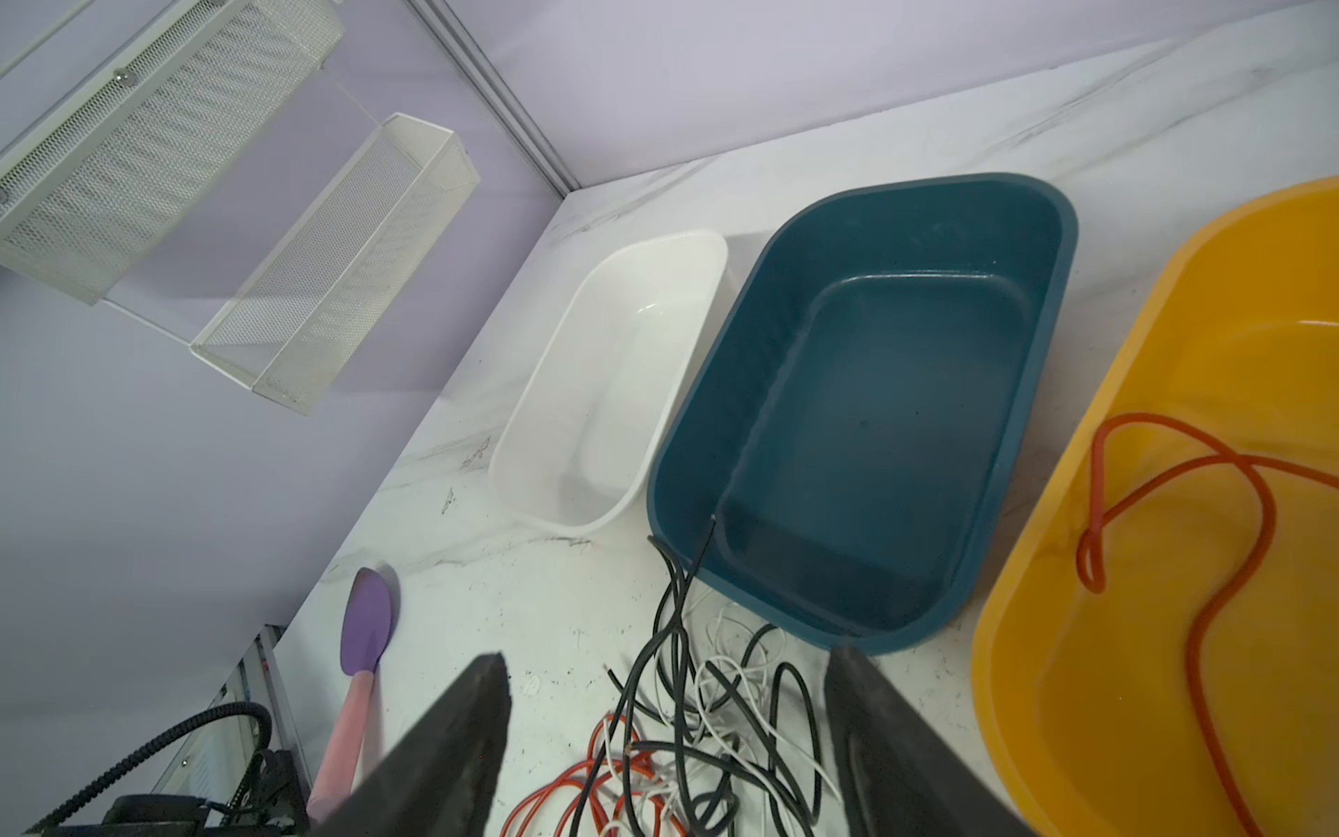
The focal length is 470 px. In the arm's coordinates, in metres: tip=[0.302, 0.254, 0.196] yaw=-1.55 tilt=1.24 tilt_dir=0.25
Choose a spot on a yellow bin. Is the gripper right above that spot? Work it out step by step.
Yellow bin: at (1137, 734)
Where the gripper would land: (870, 756)
Error right in the picture ≈ 0.094 m
Error up in the picture ≈ 0.001 m
Picture right, in the arm's axes = (cos(yaw), sin(yaw)) = (cos(-1.55), sin(-1.55)) = (0.021, -1.000)
Picture up, in the arm's axes = (-sin(yaw), cos(yaw)) = (1.000, 0.021)
Move = error right × picture right + error up × picture up = 0.094 × (0.021, -1.000) + 0.001 × (1.000, 0.021) = (0.003, -0.094) m
Target = tip + move = (0.302, 0.254) + (0.003, -0.094) = (0.305, 0.160) m
Distance to move = √(0.003² + (-0.094)²) = 0.094 m
Lined up (within 0.02 m)? 0.094 ≥ 0.02, so no
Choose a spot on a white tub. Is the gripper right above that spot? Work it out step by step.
White tub: at (579, 443)
Where the gripper would land: (870, 756)
Error right in the picture ≈ -0.191 m
Error up in the picture ≈ 0.229 m
Picture right, in the arm's axes = (cos(yaw), sin(yaw)) = (cos(-1.55), sin(-1.55)) = (0.021, -1.000)
Picture up, in the arm's axes = (-sin(yaw), cos(yaw)) = (1.000, 0.021)
Move = error right × picture right + error up × picture up = -0.191 × (0.021, -1.000) + 0.229 × (1.000, 0.021) = (0.225, 0.196) m
Target = tip + move = (0.302, 0.254) + (0.225, 0.196) = (0.527, 0.450) m
Distance to move = √(0.225² + 0.196²) = 0.298 m
Lined up (within 0.02 m)? 0.298 ≥ 0.02, so no
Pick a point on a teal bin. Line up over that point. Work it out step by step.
Teal bin: at (844, 440)
Where the gripper would land: (870, 756)
Error right in the picture ≈ 0.027 m, ignoring height (the point only appears left of the landing spot because of the viewpoint)
Error up in the picture ≈ 0.147 m
Picture right, in the arm's axes = (cos(yaw), sin(yaw)) = (cos(-1.55), sin(-1.55)) = (0.021, -1.000)
Picture up, in the arm's axes = (-sin(yaw), cos(yaw)) = (1.000, 0.021)
Move = error right × picture right + error up × picture up = 0.027 × (0.021, -1.000) + 0.147 × (1.000, 0.021) = (0.148, -0.024) m
Target = tip + move = (0.302, 0.254) + (0.148, -0.024) = (0.450, 0.230) m
Distance to move = √(0.148² + (-0.024)²) = 0.150 m
Lined up before the move (within 0.02 m)? 0.150 ≥ 0.02, so no
